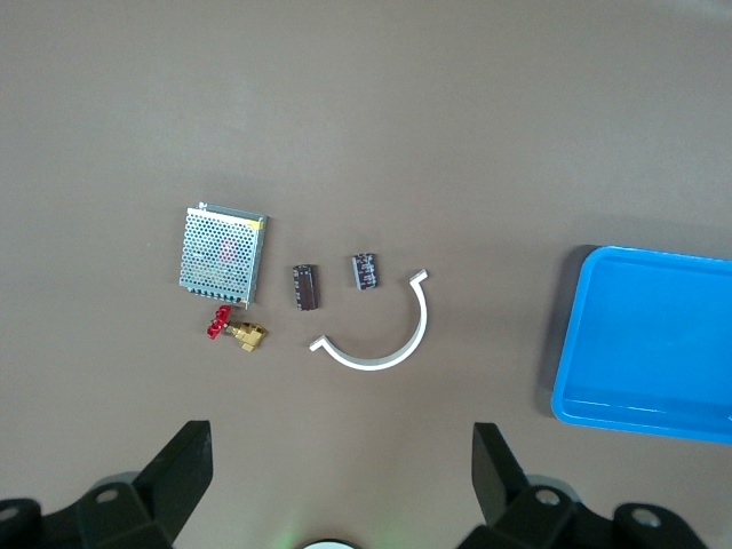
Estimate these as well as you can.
Between the spot at pixel (248, 395) and the spot at pixel (673, 527), the lens is nearest to the spot at pixel (673, 527).
In camera coordinates, the spot at pixel (645, 416) has a depth of 0.655 m.
The spot at pixel (146, 199) is at a depth of 0.625 m.
The real-world distance between the spot at pixel (645, 416) and the spot at pixel (39, 148) is approximately 0.957 m.
The distance from the camera to the spot at pixel (387, 295) is 0.642 m.
By my estimate, the spot at pixel (587, 468) is 0.687 m from the camera.
The distance from the camera to the spot at pixel (39, 148) comes out to 0.615 m.
